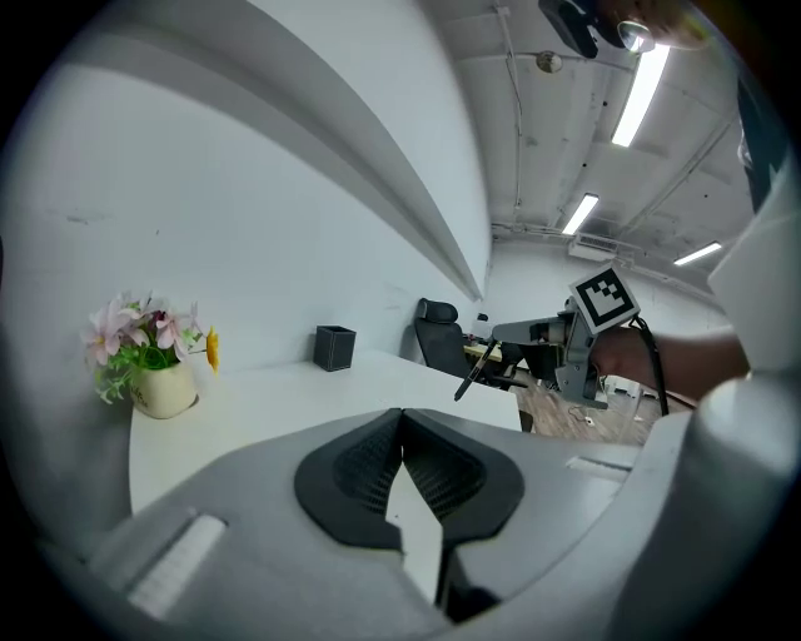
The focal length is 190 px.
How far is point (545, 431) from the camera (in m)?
1.574
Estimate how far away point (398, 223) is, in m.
0.847
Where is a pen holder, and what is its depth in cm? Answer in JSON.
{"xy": [334, 347], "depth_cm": 50.9}
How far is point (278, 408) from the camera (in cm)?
29.0
